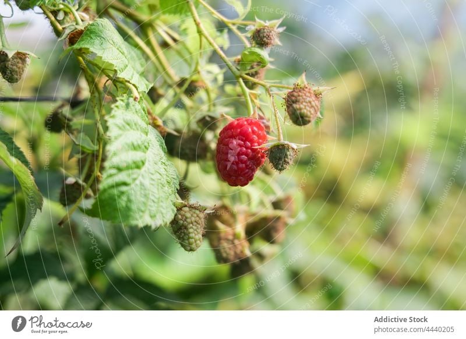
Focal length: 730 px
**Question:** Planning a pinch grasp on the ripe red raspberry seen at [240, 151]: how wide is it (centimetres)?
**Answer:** 2 cm

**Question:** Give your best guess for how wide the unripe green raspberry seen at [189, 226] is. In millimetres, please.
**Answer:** 12 mm

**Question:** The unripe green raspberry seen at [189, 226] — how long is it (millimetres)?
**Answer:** 17 mm

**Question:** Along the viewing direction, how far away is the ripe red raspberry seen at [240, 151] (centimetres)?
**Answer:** 27 cm

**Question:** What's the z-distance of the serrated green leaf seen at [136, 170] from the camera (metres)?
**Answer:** 0.24 m

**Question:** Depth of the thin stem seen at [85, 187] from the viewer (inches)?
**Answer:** 11 in

